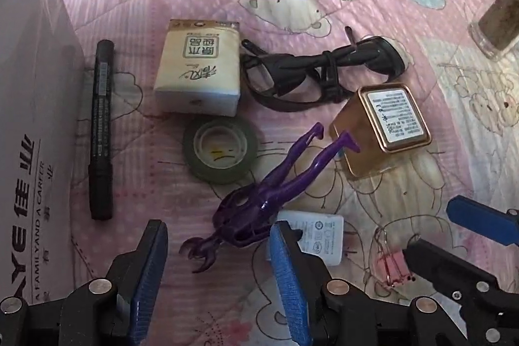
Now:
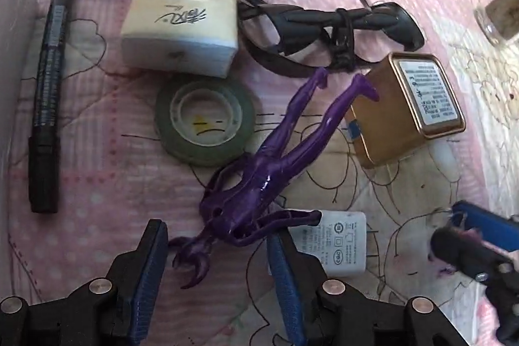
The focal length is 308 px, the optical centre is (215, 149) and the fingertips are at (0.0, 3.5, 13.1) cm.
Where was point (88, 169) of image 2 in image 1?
[134, 187]
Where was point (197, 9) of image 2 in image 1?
[210, 66]
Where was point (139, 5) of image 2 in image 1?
[166, 64]
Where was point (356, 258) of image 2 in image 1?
[334, 250]
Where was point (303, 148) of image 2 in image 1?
[296, 181]
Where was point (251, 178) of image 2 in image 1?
[255, 199]
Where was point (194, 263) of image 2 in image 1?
[205, 256]
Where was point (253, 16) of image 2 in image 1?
[254, 65]
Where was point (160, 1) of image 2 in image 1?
[182, 60]
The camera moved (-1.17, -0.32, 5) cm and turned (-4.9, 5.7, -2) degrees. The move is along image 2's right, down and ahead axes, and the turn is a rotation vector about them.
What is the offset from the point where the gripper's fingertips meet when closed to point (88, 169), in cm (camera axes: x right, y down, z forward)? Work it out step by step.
Match in image 1: (134, 187)
Lens distortion: too large to triangulate
Estimated depth ≈ 13.1 cm
Right of the camera ≈ -5.8 cm
Down from the camera ≈ 0.9 cm
From the fingertips = (right, down, depth) - fingertips = (-5.8, 0.9, 13.1) - (0.0, 3.5, 13.1) = (-5.8, -2.6, 0.0) cm
Is that point where the fingertips would close? no
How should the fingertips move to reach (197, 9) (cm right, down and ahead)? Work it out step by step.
Match in image 1: (210, 66)
Lens distortion: too large to triangulate
Estimated depth ≈ 13.2 cm
Right of the camera ≈ -0.8 cm
Down from the camera ≈ -6.5 cm
From the fingertips = (right, down, depth) - fingertips = (-0.8, -6.5, 13.2) - (0.0, 3.5, 13.1) = (-0.8, -10.0, 0.1) cm
Is that point where the fingertips would close? no
